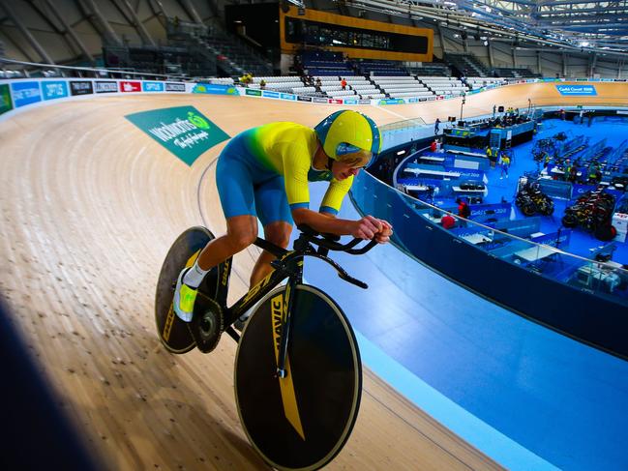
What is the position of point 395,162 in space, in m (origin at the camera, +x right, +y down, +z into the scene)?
(2.62, -2.34, 13.21)

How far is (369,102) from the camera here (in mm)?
20125

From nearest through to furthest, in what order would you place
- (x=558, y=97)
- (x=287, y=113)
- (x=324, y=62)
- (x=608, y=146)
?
1. (x=287, y=113)
2. (x=608, y=146)
3. (x=324, y=62)
4. (x=558, y=97)

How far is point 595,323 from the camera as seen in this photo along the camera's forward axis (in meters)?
4.40

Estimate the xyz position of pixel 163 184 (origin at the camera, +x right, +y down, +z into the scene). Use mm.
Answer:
(-1633, -555, 4438)

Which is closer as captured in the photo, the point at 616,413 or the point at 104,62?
the point at 616,413

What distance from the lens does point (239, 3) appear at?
24.7 m

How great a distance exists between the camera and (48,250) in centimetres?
213

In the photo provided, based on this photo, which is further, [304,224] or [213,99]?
[213,99]

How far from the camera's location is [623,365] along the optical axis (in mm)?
4086

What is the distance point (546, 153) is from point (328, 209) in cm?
1879

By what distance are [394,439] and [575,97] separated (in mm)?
37134

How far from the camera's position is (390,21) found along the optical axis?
116ft

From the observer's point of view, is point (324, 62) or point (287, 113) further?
point (324, 62)

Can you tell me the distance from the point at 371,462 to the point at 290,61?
24.6 m

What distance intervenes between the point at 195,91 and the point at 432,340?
11.2 meters

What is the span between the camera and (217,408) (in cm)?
162

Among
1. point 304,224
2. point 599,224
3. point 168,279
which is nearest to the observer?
point 304,224

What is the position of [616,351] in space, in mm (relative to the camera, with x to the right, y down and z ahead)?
(3187, 1222, 4316)

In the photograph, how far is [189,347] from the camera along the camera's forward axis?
1.88 meters

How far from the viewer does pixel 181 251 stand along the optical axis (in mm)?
2057

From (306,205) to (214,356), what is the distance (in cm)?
104

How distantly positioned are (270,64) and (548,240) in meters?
18.8
